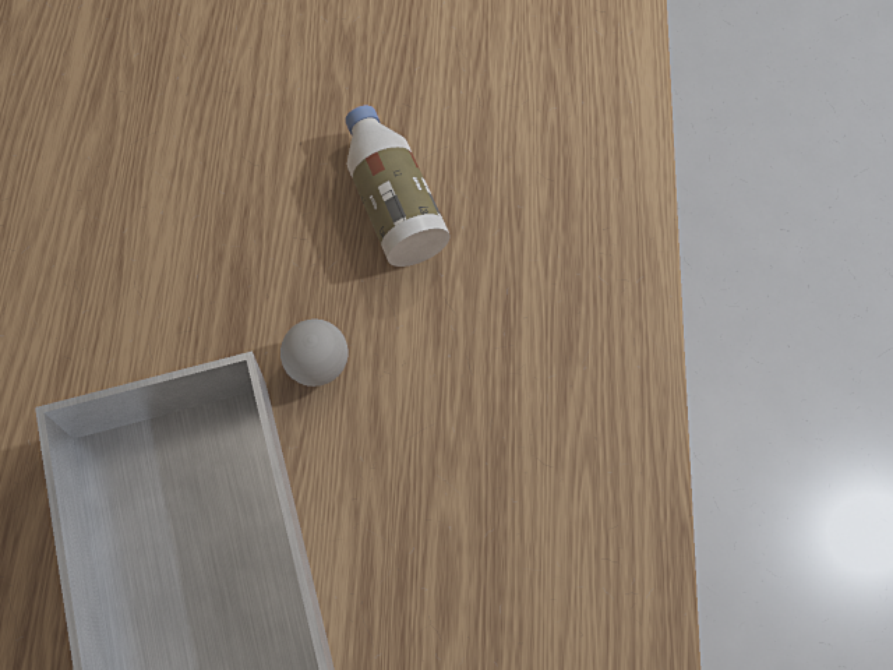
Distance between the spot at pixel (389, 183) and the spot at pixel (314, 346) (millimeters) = 164
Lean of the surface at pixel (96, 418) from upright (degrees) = 0
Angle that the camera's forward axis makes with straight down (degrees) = 23
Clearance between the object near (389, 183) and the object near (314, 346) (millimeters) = 79
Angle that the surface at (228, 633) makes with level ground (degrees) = 0
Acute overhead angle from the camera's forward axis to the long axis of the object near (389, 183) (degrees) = 25
